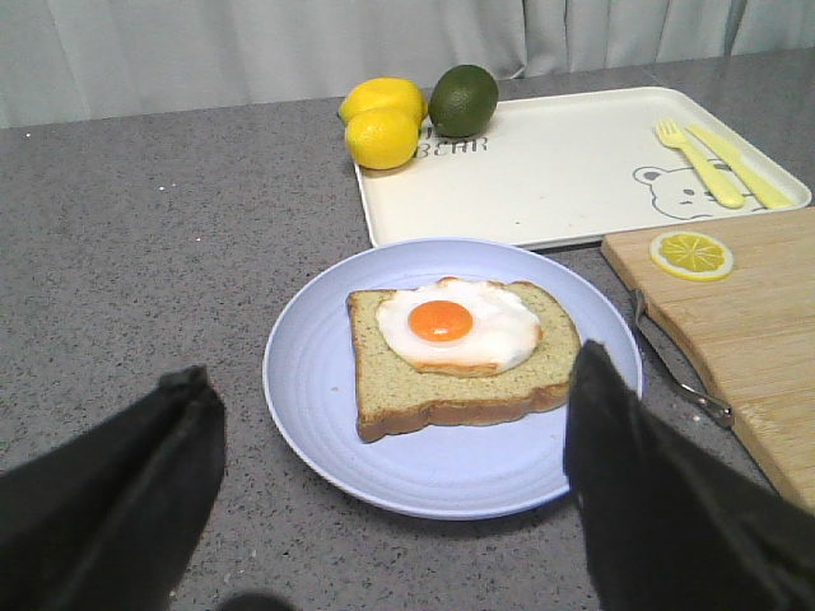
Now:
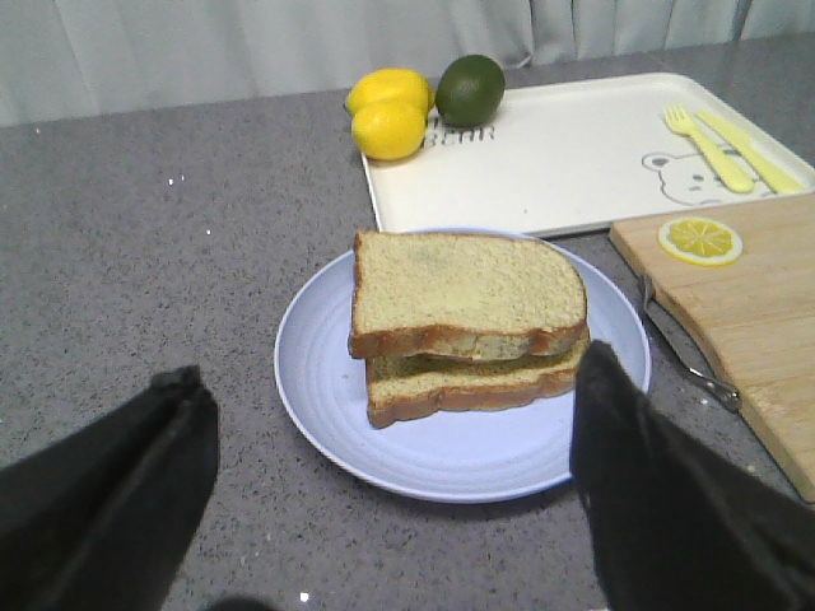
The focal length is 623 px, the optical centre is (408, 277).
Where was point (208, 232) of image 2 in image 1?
[198, 240]
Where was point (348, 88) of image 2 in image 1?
[341, 96]
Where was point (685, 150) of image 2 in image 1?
[677, 164]
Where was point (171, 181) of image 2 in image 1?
[162, 188]
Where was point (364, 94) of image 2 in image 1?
[358, 103]
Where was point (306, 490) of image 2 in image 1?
[293, 506]
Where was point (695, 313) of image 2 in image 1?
[687, 329]
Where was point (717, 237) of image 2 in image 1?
[708, 252]
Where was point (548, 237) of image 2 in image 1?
[540, 249]
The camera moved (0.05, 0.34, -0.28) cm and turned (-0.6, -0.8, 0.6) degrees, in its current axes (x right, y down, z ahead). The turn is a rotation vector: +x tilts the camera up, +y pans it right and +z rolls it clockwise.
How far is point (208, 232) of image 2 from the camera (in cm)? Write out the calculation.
Same point in image 1: (198, 240)
Lens distortion: small
Without the rotation = (198, 240) rotated by (0.6, 0.8, -0.6) degrees = (207, 236)
Disparity in y = 236 - 232 = 4 px, too small to triangulate
Depth by eye: about 53.4 cm
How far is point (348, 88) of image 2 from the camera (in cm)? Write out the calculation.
Same point in image 1: (341, 96)
Lens distortion: small
Without the rotation = (341, 96) rotated by (0.6, 0.8, -0.6) degrees = (348, 90)
Disparity in y = 90 - 88 = 2 px, too small to triangulate
Depth by eye: about 76.1 cm
